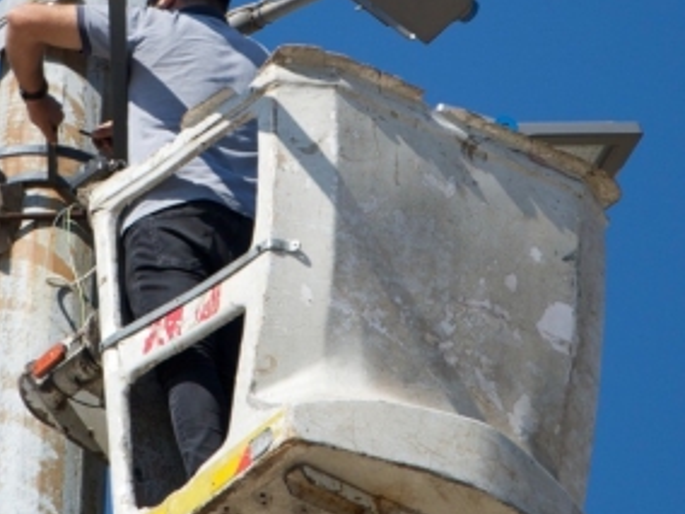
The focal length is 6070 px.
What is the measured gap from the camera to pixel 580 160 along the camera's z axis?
1548cm

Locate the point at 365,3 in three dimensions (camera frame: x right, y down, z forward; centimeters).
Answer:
(7, -74, 1772)

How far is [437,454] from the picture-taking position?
13609mm

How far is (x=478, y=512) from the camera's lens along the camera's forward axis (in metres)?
13.8

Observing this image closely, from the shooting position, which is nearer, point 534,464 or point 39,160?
point 534,464

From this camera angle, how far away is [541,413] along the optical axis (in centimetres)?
1468

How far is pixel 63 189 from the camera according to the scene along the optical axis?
16.9 meters

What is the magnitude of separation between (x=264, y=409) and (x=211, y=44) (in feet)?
9.12

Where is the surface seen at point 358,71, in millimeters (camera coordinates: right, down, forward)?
(38, -454, 14844)

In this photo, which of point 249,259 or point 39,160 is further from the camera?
point 39,160

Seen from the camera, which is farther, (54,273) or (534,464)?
(54,273)

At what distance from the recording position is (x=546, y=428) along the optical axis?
48.2ft

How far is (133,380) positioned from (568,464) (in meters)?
1.08

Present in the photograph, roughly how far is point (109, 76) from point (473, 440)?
313 cm

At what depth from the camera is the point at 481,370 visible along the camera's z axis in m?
14.5

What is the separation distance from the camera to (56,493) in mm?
16143

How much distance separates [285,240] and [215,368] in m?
0.65

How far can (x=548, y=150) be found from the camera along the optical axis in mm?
15385

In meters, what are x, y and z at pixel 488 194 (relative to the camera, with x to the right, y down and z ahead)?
(0.36, -0.16, 15.06)

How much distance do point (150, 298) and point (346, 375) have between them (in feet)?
4.27

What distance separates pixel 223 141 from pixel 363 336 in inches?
59.4
